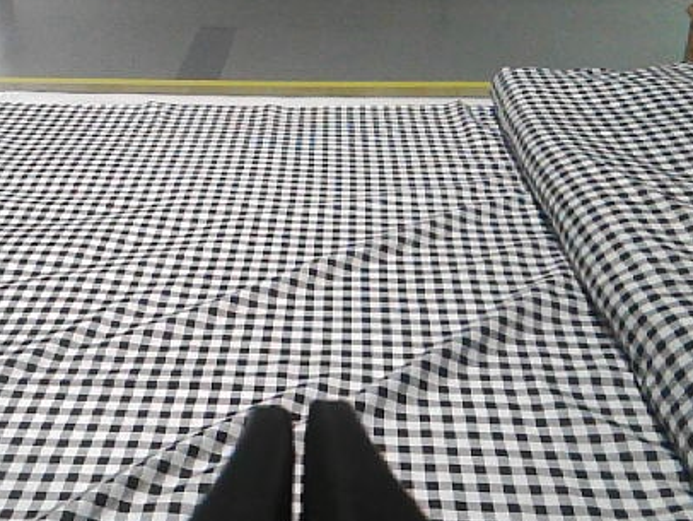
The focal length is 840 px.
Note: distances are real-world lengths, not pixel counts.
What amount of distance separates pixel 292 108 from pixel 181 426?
0.816 metres

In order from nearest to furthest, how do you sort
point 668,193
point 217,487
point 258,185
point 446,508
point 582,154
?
1. point 217,487
2. point 446,508
3. point 668,193
4. point 582,154
5. point 258,185

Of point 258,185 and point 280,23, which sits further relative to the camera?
point 280,23

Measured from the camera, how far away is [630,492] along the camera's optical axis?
0.706m

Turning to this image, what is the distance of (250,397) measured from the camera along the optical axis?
0.799m

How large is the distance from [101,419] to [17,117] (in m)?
0.822

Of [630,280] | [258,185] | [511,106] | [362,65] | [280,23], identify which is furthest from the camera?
[280,23]

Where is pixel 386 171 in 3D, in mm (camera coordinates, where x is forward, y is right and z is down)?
(1236, 59, -129)

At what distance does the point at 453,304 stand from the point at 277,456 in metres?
0.846

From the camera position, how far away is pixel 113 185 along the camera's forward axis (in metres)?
1.198

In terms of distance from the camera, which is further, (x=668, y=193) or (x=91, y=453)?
(x=668, y=193)

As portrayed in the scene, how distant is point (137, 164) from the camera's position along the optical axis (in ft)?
4.128

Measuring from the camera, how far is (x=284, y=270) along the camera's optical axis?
997 mm

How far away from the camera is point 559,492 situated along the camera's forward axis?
2.313 ft

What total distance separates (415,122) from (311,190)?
0.308 metres

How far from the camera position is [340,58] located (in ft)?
11.187

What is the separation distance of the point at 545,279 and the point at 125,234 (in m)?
0.520

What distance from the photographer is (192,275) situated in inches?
38.68

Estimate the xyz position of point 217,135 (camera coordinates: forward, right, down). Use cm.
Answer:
(135.3, -20.8, -20.1)

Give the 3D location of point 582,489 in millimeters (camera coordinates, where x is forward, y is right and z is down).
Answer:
(709, 193, 187)

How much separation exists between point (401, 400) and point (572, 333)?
0.216 meters

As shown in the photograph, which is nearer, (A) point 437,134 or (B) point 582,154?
(B) point 582,154

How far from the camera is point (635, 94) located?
1.277 m
